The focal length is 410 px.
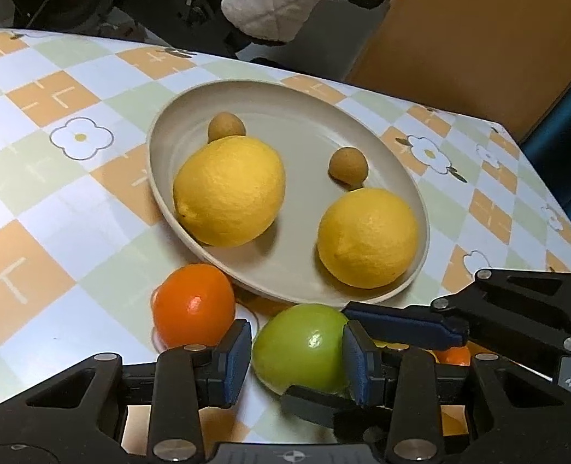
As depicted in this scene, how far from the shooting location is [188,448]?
60 mm

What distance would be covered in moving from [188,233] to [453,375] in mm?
150

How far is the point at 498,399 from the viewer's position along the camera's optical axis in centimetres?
7.2

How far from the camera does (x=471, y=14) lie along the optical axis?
49.4 centimetres

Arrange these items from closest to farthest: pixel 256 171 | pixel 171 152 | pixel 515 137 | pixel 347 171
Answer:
pixel 256 171 < pixel 171 152 < pixel 347 171 < pixel 515 137

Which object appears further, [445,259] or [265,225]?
[445,259]

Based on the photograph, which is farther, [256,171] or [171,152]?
[171,152]

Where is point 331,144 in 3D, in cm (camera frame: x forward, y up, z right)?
(32.4, 7.1, 3.7)

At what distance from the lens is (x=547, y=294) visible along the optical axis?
0.155 meters

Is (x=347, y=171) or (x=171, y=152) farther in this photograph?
(x=347, y=171)

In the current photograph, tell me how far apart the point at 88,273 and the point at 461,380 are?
0.576 feet

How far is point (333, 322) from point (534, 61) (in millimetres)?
583

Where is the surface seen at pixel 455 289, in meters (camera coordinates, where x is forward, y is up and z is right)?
(0.287, -0.043, 0.128)

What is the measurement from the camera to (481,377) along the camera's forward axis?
85mm

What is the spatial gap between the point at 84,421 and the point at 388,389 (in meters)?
0.075

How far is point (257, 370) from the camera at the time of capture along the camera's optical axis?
178 mm

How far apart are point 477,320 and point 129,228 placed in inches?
7.18

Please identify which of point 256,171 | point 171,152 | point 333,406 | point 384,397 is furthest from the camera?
point 171,152

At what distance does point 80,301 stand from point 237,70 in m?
0.270

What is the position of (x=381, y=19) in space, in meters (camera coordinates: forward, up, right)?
(0.552, 0.325, 0.145)

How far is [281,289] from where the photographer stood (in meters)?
0.224

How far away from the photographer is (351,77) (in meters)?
0.633

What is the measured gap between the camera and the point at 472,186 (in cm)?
39.7
